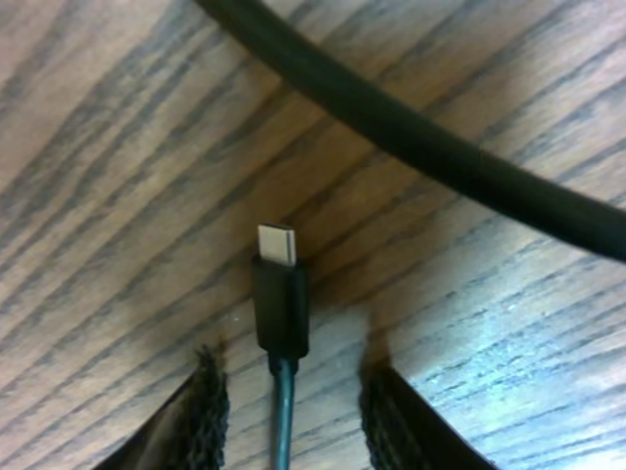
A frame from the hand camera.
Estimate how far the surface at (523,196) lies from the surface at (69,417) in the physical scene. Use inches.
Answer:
approx. 5 in
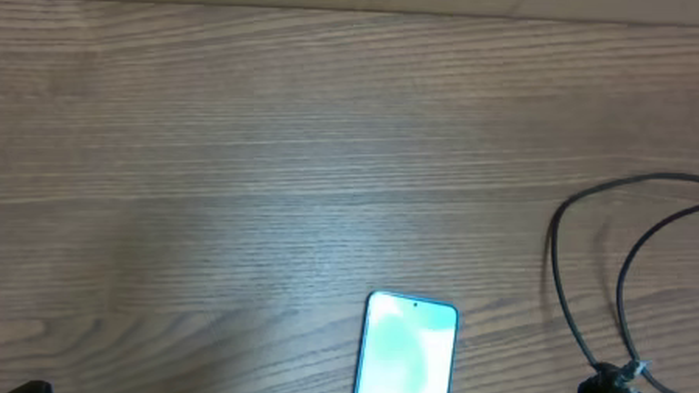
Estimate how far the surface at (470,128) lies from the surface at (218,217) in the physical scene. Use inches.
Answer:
approx. 9 in
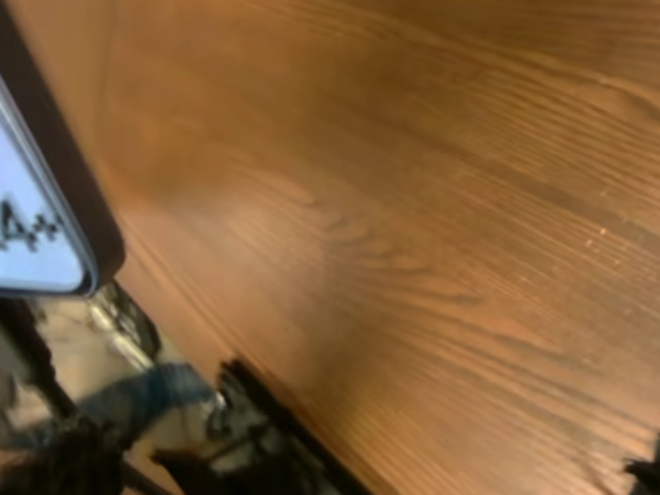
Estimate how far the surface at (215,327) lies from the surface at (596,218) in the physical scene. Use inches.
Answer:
approx. 17 in
